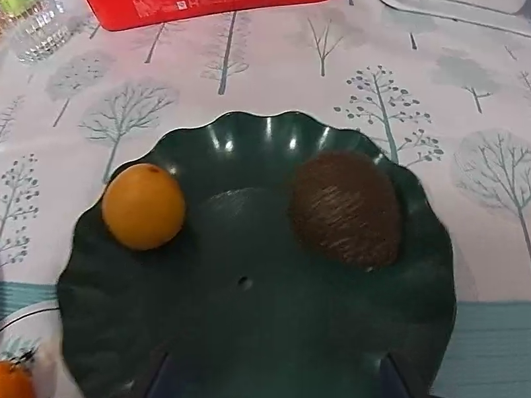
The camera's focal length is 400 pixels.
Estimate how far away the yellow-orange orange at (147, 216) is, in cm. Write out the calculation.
Real size ≈ 5.3 cm
Edge pixels: (124, 169), (162, 246)
Size in pixels = √((162 − 124)² + (246 − 169)²) = 86 px
Distance from the camera = focal length × real size ÷ size in pixels = 400 × 5.3 ÷ 86 = 24.7 cm
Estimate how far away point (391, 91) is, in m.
0.318
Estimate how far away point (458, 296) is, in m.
0.236
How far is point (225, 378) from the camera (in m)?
0.220
